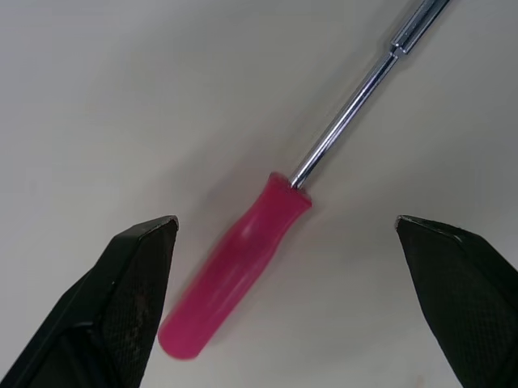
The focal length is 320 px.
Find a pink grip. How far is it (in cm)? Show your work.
Pixel: (238, 260)
Opposite edges: (211, 254), (252, 284)
Size in the image = √((252 − 211)² + (284 − 254)²) = 51 px
Real size ≈ 2.0 cm
Depth = focal length × real size ÷ size in the image = 320 × 2.0 ÷ 51 = 12.5 cm
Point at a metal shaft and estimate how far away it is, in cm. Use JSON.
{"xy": [418, 23], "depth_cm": 10.5}
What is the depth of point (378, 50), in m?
0.108
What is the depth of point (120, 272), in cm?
6.3
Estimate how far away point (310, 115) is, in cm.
11.6
